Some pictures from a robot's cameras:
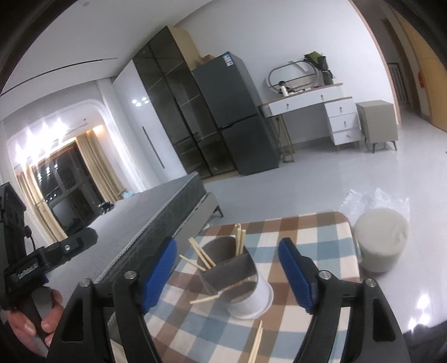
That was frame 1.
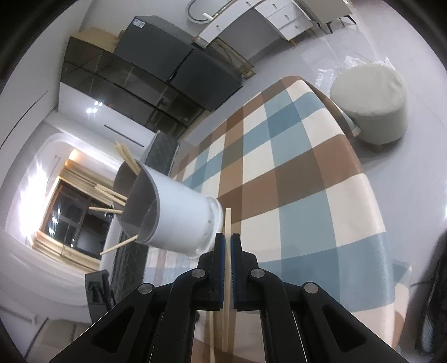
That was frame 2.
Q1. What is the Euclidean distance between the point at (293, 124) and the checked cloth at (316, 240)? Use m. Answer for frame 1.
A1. 1.98m

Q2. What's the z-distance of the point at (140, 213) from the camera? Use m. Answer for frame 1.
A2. 1.08m

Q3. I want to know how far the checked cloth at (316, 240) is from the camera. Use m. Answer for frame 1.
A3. 0.43m

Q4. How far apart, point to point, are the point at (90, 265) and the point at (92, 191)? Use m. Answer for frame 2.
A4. 1.76m

